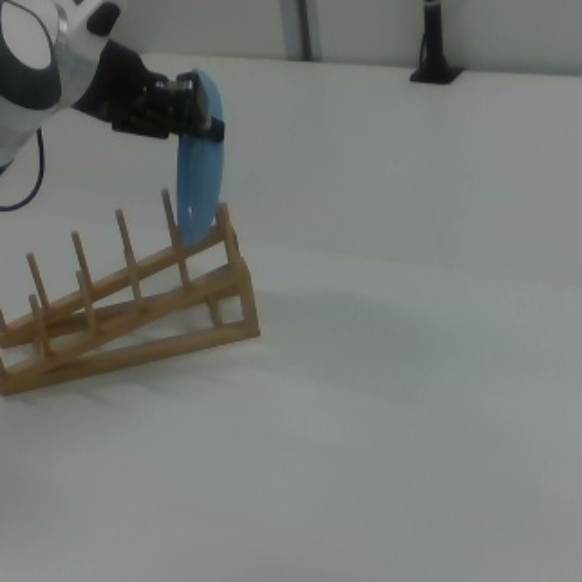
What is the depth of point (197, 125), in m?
1.118
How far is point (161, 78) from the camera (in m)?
1.051
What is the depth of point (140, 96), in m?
1.055
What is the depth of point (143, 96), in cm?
105.4
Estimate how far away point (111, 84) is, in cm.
101.5
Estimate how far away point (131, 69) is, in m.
1.027
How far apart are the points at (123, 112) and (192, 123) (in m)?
0.088
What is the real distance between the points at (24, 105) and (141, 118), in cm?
22.5
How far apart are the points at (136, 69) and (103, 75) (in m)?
0.038
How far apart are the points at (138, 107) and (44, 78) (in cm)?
20.0
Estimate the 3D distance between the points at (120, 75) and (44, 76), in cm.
14.3
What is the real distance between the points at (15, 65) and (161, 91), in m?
0.205
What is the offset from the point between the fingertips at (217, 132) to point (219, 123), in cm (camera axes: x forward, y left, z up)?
-1.8, -0.3, 0.7
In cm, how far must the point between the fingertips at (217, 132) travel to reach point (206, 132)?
2.6
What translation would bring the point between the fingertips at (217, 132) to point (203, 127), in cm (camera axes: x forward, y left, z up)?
-2.6, 1.3, 0.2
